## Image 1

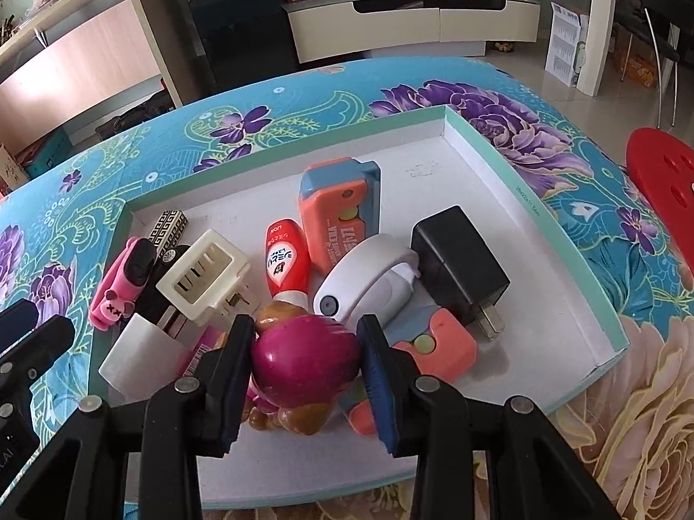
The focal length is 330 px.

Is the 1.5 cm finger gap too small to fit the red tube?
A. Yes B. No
A
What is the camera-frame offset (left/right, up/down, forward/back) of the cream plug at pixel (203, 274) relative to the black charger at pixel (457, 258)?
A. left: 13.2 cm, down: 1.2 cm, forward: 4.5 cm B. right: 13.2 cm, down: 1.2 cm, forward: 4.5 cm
A
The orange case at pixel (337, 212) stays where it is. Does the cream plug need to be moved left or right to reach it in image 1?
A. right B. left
A
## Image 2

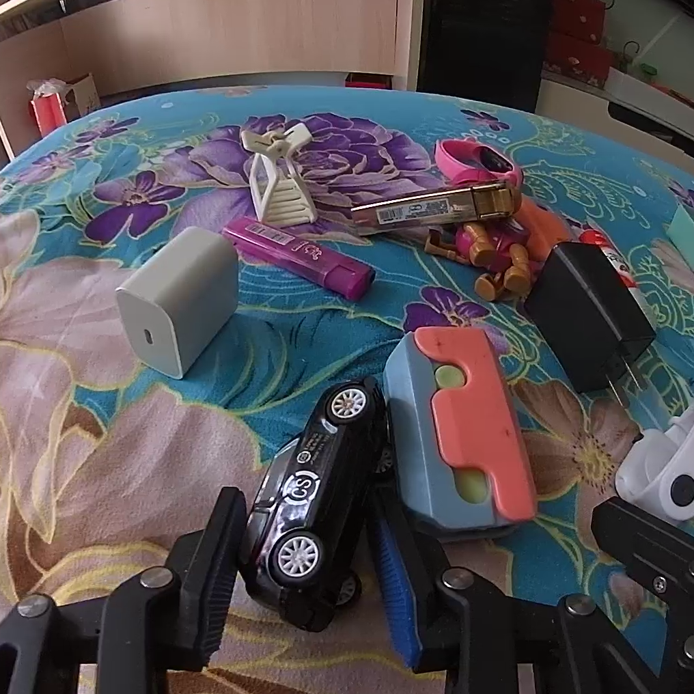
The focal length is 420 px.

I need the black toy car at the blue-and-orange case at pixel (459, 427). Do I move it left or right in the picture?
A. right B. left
A
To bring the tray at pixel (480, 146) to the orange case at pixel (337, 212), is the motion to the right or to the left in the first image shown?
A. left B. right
A
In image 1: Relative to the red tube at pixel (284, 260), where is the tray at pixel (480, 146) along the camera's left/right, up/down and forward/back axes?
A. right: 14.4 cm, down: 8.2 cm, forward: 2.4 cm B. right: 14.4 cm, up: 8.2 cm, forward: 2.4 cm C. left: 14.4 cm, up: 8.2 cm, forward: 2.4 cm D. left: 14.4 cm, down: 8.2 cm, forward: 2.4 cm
B
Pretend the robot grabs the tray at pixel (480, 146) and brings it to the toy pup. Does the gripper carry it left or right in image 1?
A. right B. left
B
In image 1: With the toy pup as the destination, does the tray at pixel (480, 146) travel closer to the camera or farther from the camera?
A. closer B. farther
A
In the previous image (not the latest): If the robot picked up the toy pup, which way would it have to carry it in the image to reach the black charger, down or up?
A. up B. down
A
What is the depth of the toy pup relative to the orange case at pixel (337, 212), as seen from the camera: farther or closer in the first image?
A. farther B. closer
B
